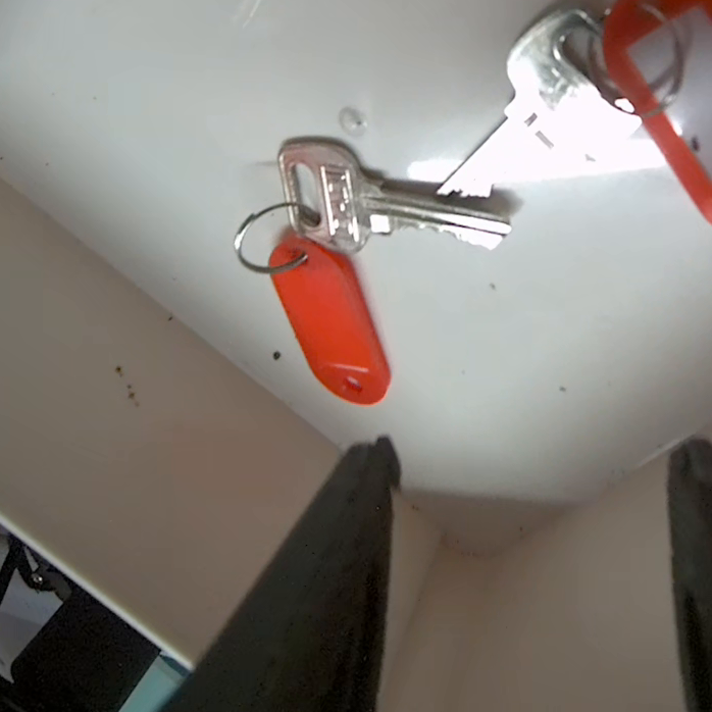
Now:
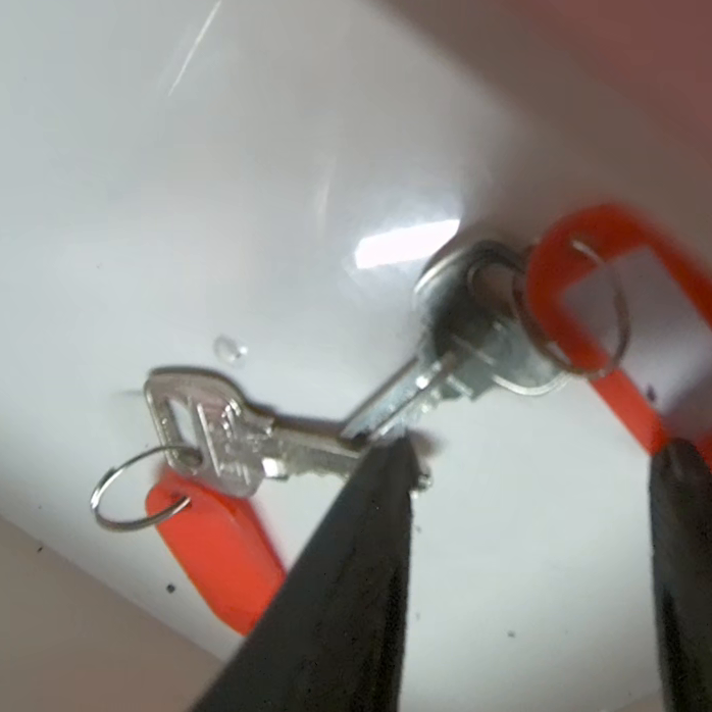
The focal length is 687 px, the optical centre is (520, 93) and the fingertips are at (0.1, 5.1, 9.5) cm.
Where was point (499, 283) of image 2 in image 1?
[580, 45]
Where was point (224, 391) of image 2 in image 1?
[344, 157]
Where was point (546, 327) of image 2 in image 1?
[615, 81]
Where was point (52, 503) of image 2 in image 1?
[184, 273]
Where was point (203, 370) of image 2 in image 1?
[328, 139]
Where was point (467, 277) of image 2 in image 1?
[555, 44]
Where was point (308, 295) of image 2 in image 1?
[424, 70]
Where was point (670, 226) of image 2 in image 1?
out of view
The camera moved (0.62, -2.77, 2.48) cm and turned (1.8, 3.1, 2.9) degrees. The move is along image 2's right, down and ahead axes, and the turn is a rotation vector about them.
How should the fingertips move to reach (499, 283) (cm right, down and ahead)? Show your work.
Match in image 1: (580, 45)
Lens distortion: small
Corrected for the turn = (580, 45) rotated by (-1.8, -3.1, -2.9) degrees = (541, 65)
Disparity in y = 65 - 283 = -218 px
Pixels from centre = 65 - 93 = -28 px
Depth = (focal length * move down - pixels from centre * move ahead) / disparity = (687 * (-2.77) - (-28) * 2.48) / (-218) = (-1902.99 - (-69.44)) / (-218) = -1833.55 / (-218) = 8.4 cm
Right of the camera = (x - centre x) * depth / focal length = (499 - 520) * 8.4 / 687 = -0.3 cm
Down from the camera = (y - centre y) * depth / focal length = (283 - 93) * 8.4 / 687 = 2.3 cm
Offset = (right, down, depth) - fingertips = (-0.3, 2.3, 8.4) - (0.1, 5.1, 9.5) = (-0.4, -2.8, -1.1) cm
Between the fingers? no
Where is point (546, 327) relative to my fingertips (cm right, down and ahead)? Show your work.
Match in image 1: (615, 81)
Lens distortion: small
Corrected for the turn = (615, 81) rotated by (-1.8, -3.1, -2.9) degrees = (577, 99)
Disparity in y = 99 - 327 = -228 px
Pixels from centre = 99 - 93 = 6 px
Depth = (focal length * move down - pixels from centre * move ahead) / disparity = (687 * (-2.77) - 6 * 2.48) / (-228) = (-1902.99 - 14.88) / (-228) = -1917.87 / (-228) = 8.4 cm
Right of the camera ~ 0.3 cm
Down from the camera ~ 2.7 cm
Offset = (right, down, depth) - fingertips = (0.3, 2.7, 8.4) - (0.1, 5.1, 9.5) = (0.2, -2.4, -1.1) cm
Between the fingers? no
